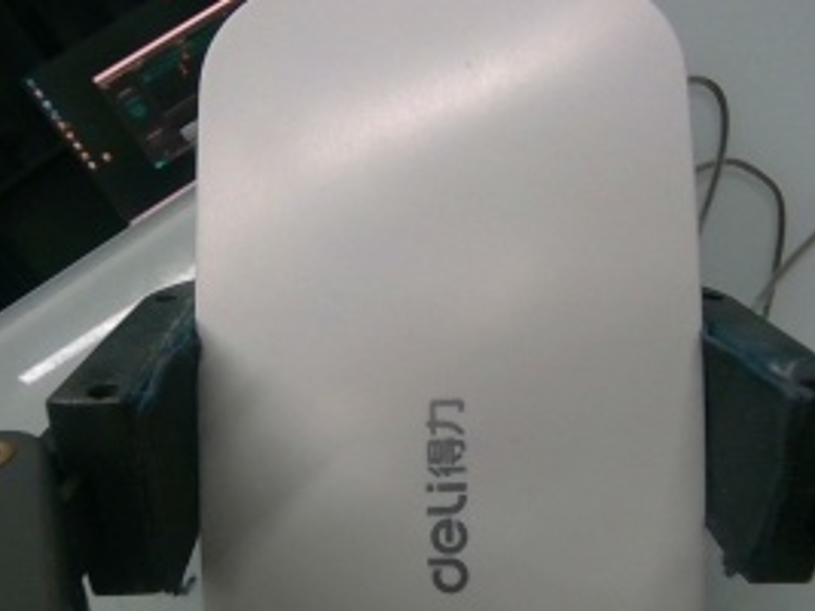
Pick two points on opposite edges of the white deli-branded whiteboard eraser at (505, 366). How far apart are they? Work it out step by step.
True size ≈ 7.1 cm
Endpoints: (202, 366), (700, 366)
Size in pixels = 700 − 202 = 498 px
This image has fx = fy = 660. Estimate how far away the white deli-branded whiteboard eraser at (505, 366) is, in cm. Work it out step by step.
Distance = focal length × true size / size in pixels = 660 × 7.1 / 498 = 9.4 cm
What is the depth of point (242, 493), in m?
0.093
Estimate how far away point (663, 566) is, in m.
0.092
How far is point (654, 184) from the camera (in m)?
0.093
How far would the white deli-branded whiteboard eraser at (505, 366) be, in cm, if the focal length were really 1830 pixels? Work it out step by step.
Distance = focal length × true size / size in pixels = 1830 × 7.1 / 498 = 26.1 cm
